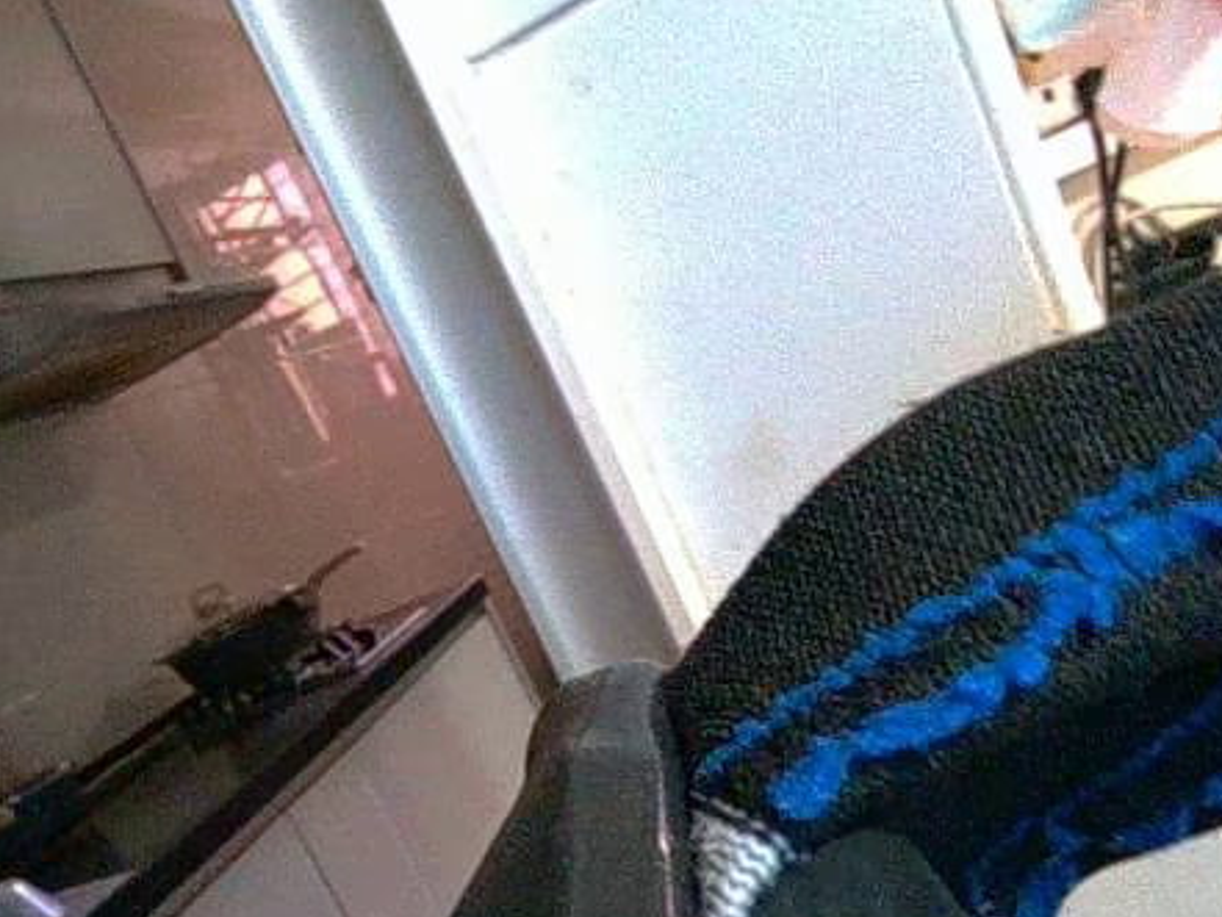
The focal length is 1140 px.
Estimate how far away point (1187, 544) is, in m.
0.069
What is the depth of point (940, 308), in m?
0.329
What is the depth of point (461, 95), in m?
0.336
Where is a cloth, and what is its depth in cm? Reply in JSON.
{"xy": [1123, 594], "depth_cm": 6.9}
